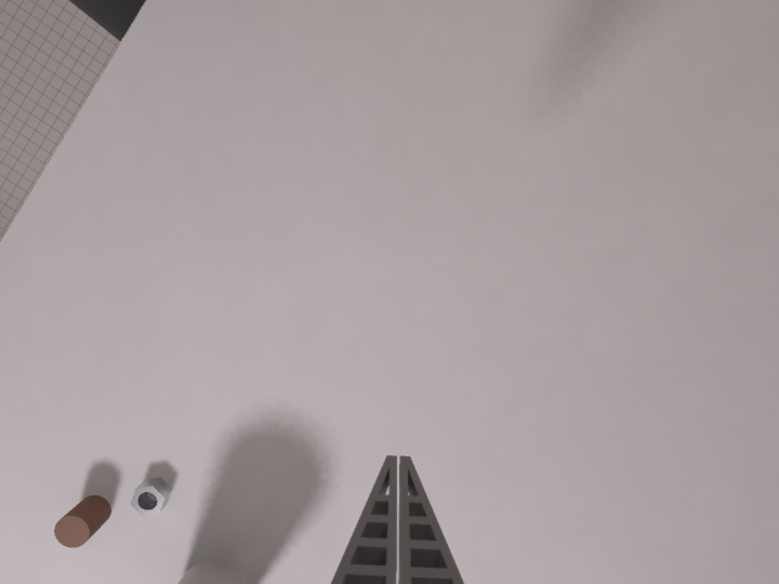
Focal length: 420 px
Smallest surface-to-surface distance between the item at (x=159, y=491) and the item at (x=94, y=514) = 2.1 cm
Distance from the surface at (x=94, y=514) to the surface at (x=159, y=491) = 4.1 cm
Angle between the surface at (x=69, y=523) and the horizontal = 0°
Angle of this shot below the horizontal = 83°
